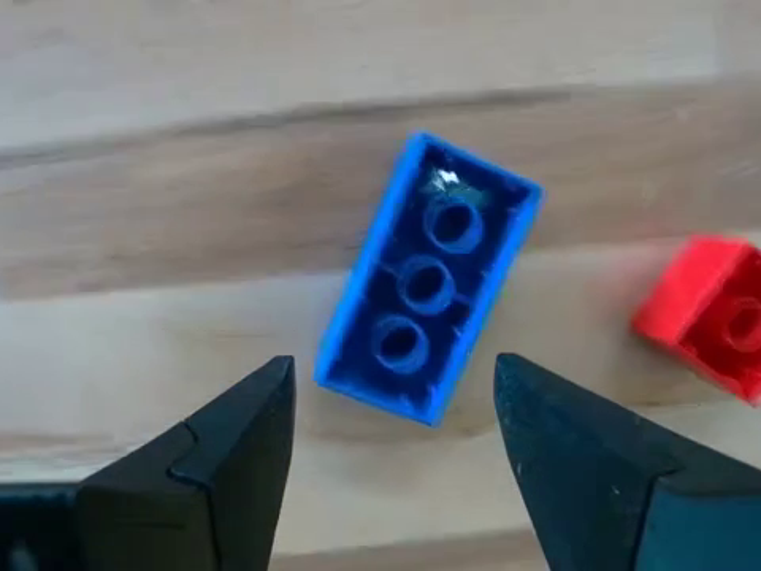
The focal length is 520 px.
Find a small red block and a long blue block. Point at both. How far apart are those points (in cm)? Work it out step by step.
Small red block: at (728, 314), depth ≈ 13.1 cm
Long blue block: at (460, 206), depth ≈ 12.4 cm
Offset across the image ≈ 7.5 cm
Depth offset = 13.1 - 12.4 = 0.7 cm
Total distance = sqrt(offset across the image^2 + depth offset^2) = sqrt(7.5^2 + 0.7^2) = 7.5 cm
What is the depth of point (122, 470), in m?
0.061
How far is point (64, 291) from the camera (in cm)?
14.2
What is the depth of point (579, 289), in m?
0.151
